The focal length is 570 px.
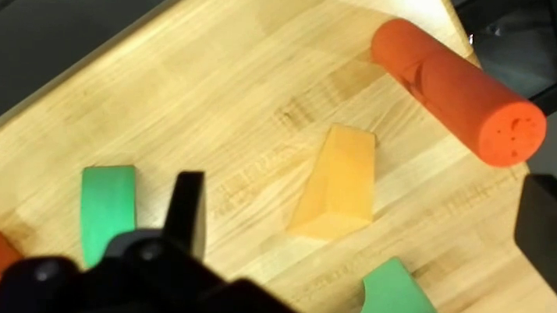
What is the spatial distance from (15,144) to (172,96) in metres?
0.115

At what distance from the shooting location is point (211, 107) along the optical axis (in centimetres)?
41.5

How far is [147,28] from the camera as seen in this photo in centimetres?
38.2

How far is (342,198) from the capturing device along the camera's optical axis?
0.421 m

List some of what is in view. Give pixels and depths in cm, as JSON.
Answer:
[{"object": "bench", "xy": [227, 76], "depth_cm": 40.7}]

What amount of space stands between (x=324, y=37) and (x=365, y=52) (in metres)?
0.035

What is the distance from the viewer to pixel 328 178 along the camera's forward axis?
427 mm

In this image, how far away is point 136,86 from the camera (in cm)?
39.6

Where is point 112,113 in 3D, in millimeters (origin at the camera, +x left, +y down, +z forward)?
(118, -31, 401)

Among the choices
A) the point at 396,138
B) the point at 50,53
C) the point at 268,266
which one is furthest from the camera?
the point at 50,53

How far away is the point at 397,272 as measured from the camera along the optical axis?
502 mm

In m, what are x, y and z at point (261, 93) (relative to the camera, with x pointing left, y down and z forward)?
(0.013, -0.046, 0.419)

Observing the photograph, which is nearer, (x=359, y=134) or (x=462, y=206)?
(x=359, y=134)

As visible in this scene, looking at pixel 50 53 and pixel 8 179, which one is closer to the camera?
pixel 8 179

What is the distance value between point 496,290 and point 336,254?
0.575 feet

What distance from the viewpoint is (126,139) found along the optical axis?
41.2 cm

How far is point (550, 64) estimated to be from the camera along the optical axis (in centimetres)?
112.0

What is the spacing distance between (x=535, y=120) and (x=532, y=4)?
965mm
